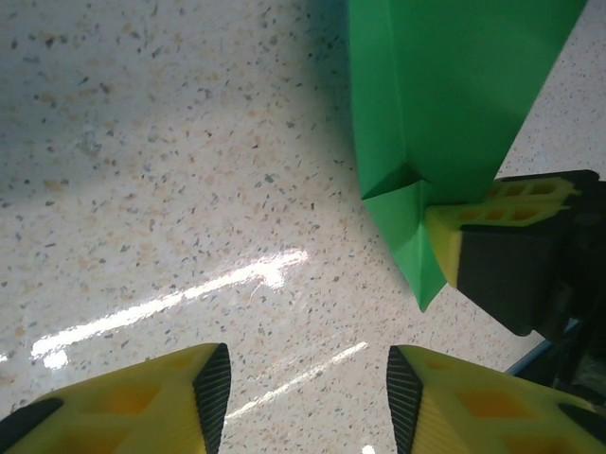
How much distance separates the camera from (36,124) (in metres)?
0.118

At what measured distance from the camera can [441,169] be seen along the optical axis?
174 millimetres

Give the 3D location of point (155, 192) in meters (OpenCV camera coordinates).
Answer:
(-0.058, -0.013, 0.144)

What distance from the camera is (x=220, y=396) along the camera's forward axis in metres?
0.091

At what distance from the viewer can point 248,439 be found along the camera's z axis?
20.6cm

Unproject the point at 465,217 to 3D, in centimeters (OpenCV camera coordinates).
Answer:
(7.2, -0.4, 16.4)

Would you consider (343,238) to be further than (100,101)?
Yes

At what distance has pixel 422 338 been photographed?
27.7 cm

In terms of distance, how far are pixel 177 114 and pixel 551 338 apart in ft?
0.578

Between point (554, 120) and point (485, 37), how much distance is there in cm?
21.4

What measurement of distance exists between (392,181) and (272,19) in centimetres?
8.8

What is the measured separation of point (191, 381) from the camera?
7.1cm

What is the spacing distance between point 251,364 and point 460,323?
191 millimetres

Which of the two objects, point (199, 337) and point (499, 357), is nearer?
point (199, 337)

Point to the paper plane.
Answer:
(445, 95)

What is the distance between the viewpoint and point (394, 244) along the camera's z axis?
190 mm

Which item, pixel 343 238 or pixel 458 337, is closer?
pixel 343 238

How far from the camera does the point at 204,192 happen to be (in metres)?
0.155
